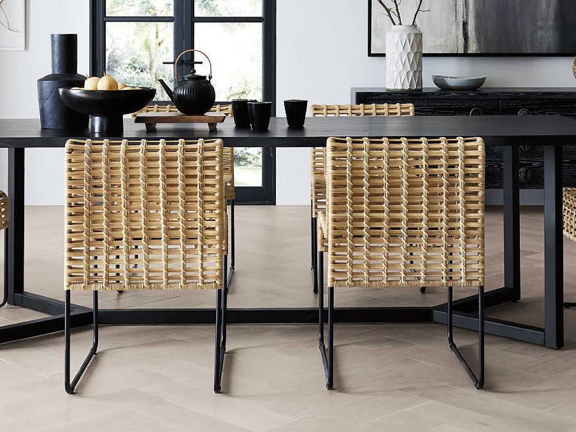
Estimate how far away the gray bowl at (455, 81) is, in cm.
590.2
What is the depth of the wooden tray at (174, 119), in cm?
342.4
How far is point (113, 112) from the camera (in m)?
3.189
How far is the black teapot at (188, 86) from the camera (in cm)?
350.2
